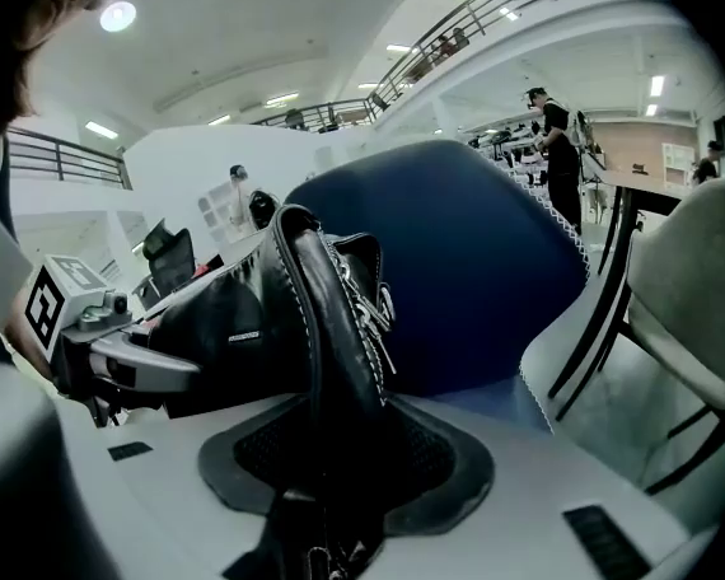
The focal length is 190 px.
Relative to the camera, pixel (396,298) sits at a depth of 0.25 m.
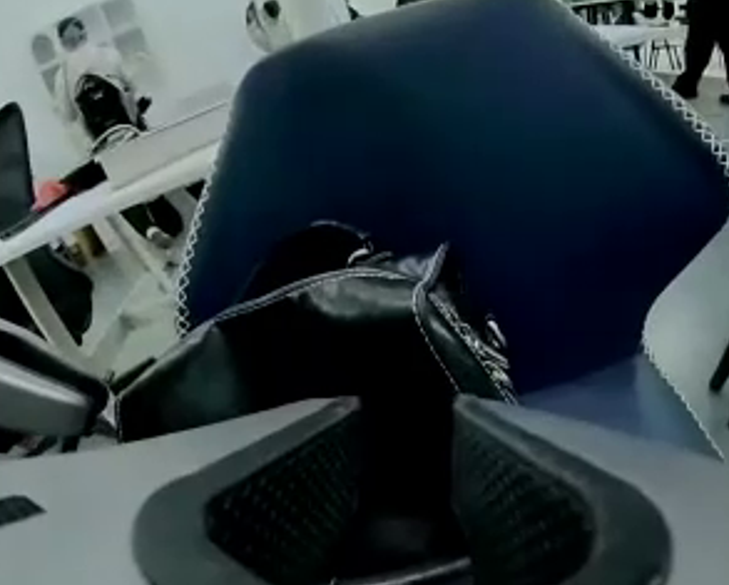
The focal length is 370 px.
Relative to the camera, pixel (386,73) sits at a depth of 0.25 m.
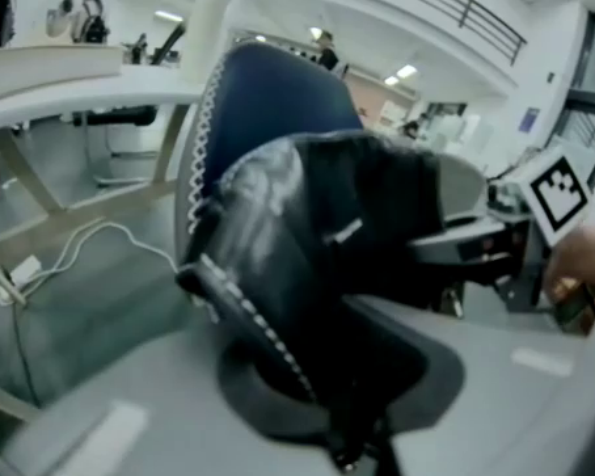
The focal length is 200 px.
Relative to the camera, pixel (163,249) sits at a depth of 0.87 m.
